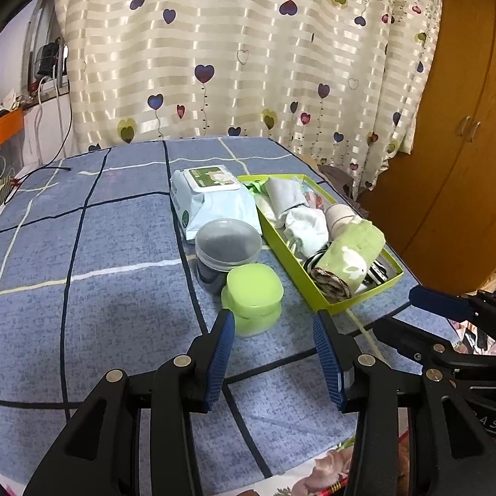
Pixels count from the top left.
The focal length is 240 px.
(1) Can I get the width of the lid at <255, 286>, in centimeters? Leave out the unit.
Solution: 4.8
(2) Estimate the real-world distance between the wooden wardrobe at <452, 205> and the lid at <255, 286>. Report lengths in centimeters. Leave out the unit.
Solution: 97.8
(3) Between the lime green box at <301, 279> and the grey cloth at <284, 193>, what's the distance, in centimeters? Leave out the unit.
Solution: 13.2
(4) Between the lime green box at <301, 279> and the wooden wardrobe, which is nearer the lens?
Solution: lime green box
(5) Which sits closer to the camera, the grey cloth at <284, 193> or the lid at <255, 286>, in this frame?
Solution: lid
